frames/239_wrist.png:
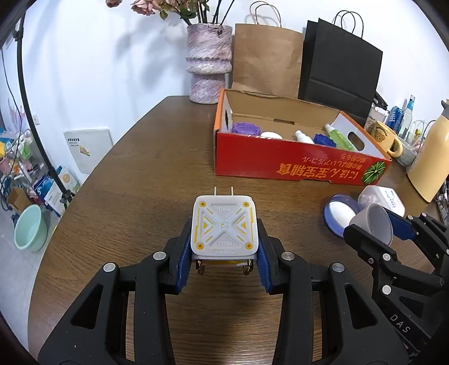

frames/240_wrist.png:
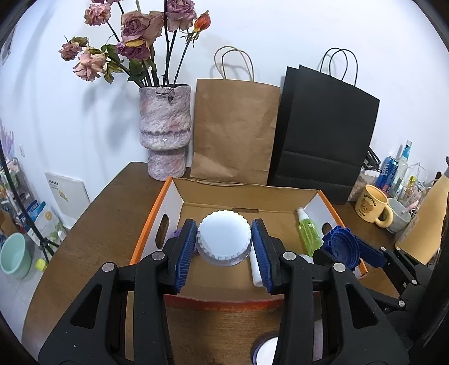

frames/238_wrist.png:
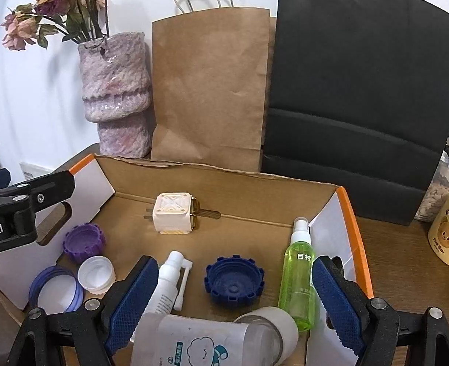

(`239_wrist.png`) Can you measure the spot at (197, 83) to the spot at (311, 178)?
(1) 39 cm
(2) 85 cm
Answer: 1
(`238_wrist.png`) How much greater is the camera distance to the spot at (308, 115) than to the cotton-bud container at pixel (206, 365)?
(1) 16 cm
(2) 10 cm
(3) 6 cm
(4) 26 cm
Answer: 1
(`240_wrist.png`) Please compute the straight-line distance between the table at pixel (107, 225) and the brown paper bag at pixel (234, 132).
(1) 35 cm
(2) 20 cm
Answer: 1
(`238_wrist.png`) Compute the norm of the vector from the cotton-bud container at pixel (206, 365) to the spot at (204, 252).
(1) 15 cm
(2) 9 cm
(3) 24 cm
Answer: 1
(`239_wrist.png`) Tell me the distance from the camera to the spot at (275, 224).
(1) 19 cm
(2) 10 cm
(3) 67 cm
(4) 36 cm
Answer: 1
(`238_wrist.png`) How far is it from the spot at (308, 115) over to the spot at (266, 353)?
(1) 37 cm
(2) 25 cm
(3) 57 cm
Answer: 2
